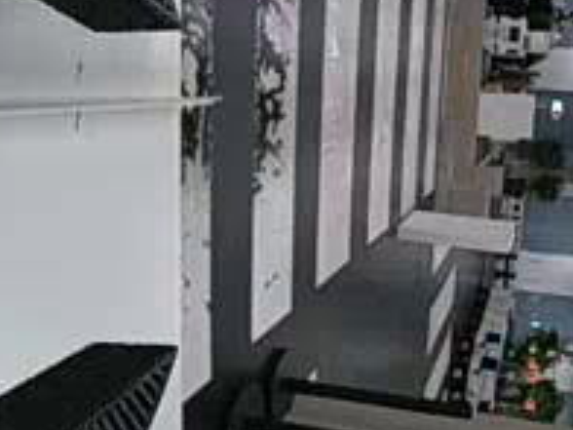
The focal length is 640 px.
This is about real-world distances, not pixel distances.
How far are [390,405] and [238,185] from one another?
1.17m

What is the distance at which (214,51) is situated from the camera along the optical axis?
215.9 centimetres

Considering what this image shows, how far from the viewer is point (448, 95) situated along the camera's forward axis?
21.819 ft

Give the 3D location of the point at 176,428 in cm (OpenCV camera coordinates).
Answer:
(-10.9, 22.1, 69.8)

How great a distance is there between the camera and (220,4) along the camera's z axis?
2.15 meters

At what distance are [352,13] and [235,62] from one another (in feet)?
4.49

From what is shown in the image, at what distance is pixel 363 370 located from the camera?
4447 millimetres

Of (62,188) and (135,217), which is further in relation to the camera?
(135,217)

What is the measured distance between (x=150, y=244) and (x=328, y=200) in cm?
277.3

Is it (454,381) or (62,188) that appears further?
(454,381)

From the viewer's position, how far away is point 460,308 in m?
9.63

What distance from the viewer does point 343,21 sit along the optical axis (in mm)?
3299

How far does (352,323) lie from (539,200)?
9.64 m

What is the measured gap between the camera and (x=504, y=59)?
921.0cm

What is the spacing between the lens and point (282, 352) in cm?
298.1

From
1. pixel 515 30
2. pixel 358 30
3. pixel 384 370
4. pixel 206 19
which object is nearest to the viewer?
pixel 206 19

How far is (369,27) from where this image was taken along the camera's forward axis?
147.68 inches

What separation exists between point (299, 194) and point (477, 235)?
8.146 feet

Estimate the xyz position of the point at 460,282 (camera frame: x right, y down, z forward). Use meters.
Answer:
(2.616, 1.018, 9.288)

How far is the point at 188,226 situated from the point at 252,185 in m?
0.46

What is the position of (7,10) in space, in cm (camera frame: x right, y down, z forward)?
(-18.3, -13.8, 45.6)

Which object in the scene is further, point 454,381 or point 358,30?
point 454,381

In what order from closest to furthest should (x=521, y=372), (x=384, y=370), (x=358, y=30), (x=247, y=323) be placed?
(x=247, y=323) → (x=358, y=30) → (x=384, y=370) → (x=521, y=372)
